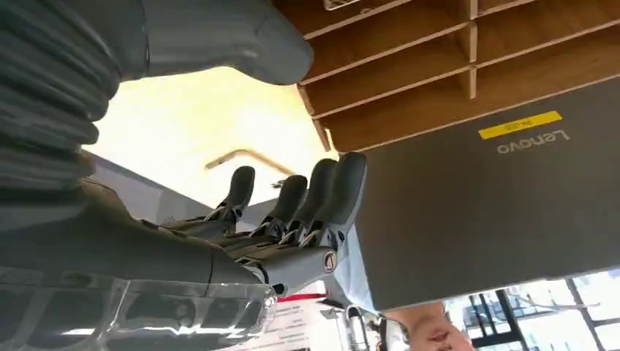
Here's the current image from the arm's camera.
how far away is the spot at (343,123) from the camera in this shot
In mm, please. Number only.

229

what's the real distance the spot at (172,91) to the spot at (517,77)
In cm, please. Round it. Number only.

30

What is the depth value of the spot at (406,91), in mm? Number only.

224

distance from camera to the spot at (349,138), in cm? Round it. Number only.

22

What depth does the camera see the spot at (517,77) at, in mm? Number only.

207

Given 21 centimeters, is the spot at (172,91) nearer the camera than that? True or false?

False.

